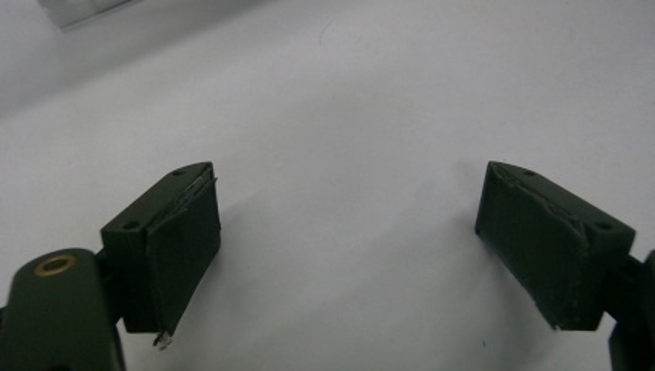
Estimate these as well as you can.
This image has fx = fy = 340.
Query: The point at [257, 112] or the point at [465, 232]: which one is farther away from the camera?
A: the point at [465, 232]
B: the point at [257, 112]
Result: B
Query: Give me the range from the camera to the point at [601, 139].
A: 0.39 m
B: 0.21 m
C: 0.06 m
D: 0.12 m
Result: D
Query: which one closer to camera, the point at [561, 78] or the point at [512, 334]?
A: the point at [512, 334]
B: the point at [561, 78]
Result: A
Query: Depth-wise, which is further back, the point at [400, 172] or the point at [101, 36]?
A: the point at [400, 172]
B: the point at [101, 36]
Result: B
